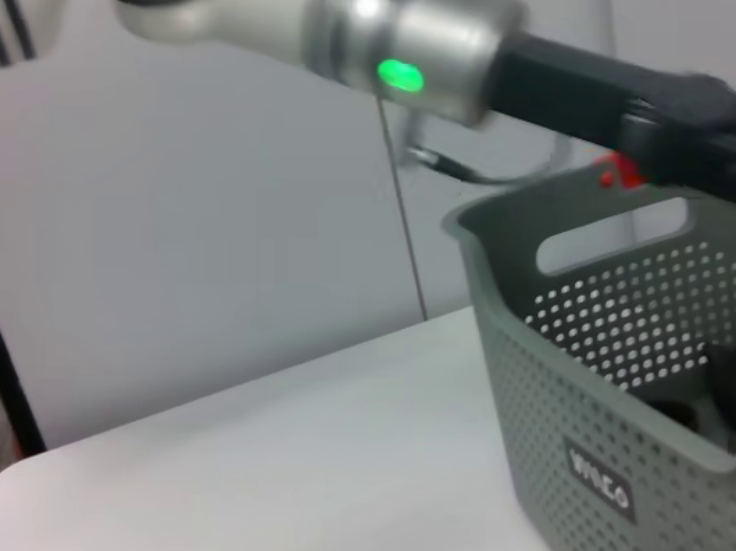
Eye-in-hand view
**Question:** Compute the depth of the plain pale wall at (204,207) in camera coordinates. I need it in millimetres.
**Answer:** 784 mm.

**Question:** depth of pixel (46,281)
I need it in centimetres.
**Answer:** 77.3 cm.

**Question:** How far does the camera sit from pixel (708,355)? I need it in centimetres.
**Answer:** 57.4 cm.

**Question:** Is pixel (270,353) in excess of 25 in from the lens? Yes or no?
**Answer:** Yes.

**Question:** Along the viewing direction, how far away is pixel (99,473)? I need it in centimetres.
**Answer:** 70.5 cm.

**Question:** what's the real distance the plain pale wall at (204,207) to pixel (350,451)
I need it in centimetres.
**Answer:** 27.9 cm.

